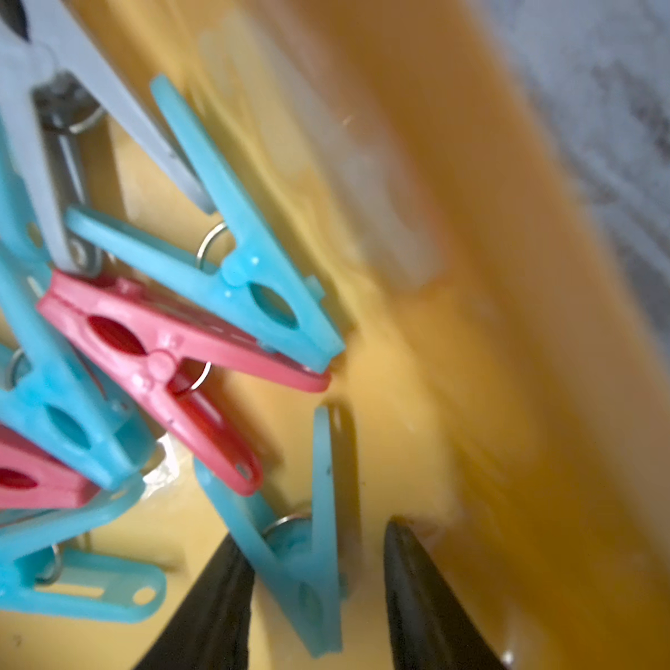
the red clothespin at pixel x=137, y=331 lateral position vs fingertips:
3.6 cm left
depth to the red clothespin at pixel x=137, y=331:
7.2 cm
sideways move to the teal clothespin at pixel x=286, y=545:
0.9 cm left
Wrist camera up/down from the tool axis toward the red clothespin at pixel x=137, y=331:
Up
